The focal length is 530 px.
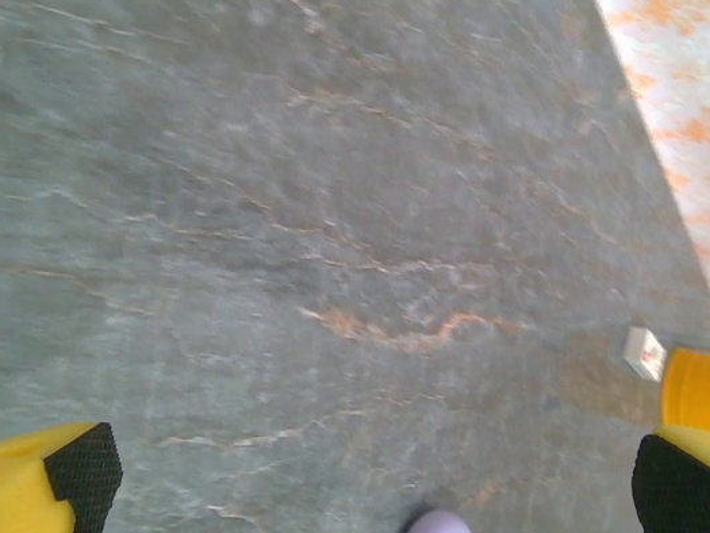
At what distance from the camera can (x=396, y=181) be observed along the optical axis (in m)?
0.249

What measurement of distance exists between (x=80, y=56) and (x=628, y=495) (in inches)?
21.24

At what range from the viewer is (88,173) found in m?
0.159

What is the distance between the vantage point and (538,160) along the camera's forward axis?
337 mm

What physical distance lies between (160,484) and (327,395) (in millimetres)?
74

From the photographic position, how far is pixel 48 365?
0.156m

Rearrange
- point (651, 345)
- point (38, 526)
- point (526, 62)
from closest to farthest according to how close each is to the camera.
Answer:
point (38, 526) < point (526, 62) < point (651, 345)

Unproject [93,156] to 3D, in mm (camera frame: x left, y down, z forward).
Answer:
(78, -33, 160)

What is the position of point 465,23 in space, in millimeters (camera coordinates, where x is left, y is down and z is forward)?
(-59, -129, 276)

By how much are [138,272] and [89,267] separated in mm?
15

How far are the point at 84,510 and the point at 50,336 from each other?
0.082 meters

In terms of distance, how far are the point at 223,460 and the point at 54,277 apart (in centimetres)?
8.9

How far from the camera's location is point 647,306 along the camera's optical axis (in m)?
0.488

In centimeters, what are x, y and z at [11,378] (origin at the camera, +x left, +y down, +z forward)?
(9.5, 3.1, 15.0)

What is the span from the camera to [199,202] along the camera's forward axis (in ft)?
0.602

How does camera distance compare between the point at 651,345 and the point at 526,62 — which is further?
the point at 651,345

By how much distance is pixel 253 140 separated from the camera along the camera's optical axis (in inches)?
7.71

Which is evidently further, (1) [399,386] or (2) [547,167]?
(2) [547,167]

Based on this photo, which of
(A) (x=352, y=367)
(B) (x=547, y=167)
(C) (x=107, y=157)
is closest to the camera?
(C) (x=107, y=157)

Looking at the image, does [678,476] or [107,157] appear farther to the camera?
[107,157]

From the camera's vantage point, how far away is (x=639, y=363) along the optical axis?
1.488ft

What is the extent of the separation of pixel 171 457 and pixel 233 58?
0.140 m

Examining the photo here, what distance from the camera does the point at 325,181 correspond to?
0.722ft
